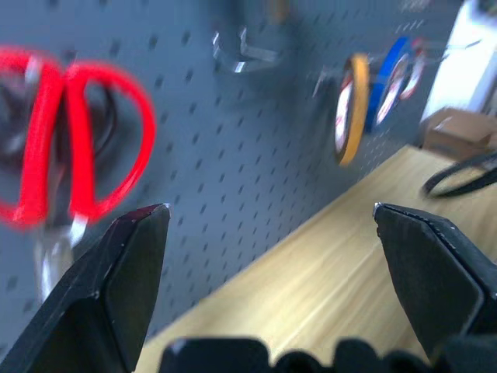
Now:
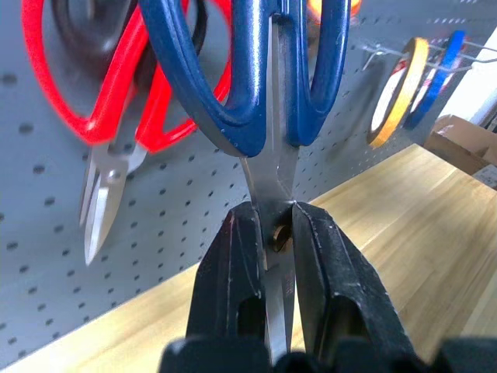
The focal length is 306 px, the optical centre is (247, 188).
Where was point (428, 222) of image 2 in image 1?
hidden
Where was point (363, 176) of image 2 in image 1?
[354, 190]
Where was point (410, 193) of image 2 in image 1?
[406, 198]
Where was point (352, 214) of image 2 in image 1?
[345, 233]
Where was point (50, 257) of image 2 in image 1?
hidden
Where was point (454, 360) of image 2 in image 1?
on the gripper
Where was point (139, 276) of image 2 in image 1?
hidden
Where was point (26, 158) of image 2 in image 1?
out of view
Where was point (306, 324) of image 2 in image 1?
on the gripper
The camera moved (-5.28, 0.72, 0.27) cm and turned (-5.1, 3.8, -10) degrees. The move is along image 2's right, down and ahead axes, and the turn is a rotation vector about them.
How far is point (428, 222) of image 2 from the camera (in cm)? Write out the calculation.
Same point in image 1: hidden, so can't triangulate
Depth ≈ 47.7 cm
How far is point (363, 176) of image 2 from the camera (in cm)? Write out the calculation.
Same point in image 1: (354, 190)
Lens distortion: small
With the camera's turn undone = (354, 190) rotated by (5.1, -3.8, 10) degrees = (332, 180)
Parallax in x = 332 - 363 = -31 px
Pixels from centre = 332 - 247 = 85 px
Depth = (focal length × move right - pixels from centre × move ahead) / parallax = (306 × (-5.28) - 85 × 0.27) / (-31) = (-1615.68 - 22.95) / (-31) = -1638.63 / (-31) = 52.9 cm
